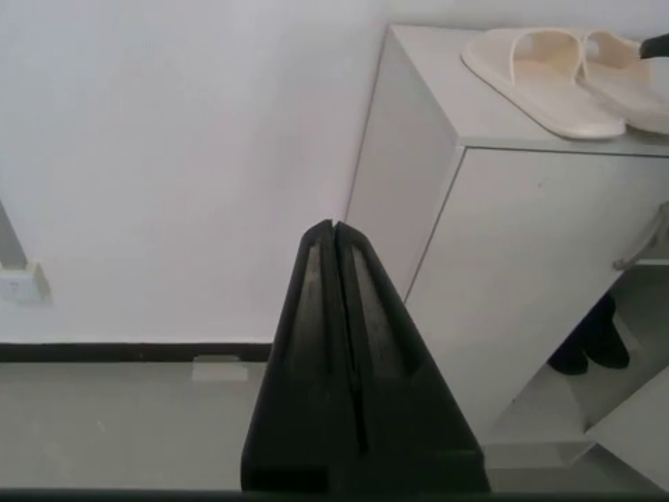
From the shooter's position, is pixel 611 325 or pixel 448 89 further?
pixel 611 325

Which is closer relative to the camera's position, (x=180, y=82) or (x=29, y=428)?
(x=180, y=82)

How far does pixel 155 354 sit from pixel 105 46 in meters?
0.53

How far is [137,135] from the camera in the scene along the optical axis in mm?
519

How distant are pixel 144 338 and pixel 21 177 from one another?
0.34 metres

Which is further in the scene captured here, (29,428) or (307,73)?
(29,428)

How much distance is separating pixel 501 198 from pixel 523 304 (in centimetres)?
15.3

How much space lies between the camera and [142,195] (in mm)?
573

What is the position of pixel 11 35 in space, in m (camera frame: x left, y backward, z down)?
(0.322, -0.430, -0.215)

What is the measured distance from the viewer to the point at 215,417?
30.35 inches

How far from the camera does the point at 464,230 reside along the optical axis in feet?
1.21

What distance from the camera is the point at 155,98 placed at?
0.49 metres

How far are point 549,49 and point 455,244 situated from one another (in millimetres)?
173

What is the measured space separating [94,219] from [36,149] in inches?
4.41

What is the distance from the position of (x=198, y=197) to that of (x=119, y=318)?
0.29m

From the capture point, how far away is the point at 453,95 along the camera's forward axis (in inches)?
14.05

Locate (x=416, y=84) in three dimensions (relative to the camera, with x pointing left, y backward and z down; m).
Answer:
(-0.067, -0.391, -0.140)

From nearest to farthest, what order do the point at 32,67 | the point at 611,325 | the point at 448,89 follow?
the point at 448,89 < the point at 32,67 < the point at 611,325

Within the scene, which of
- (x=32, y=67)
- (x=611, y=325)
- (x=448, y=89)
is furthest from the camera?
(x=611, y=325)

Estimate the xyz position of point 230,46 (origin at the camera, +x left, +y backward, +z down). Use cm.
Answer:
(10.9, -47.3, -21.4)

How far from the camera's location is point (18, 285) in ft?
2.02

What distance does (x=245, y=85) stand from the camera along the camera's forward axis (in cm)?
50.4

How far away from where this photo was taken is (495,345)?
1.664ft
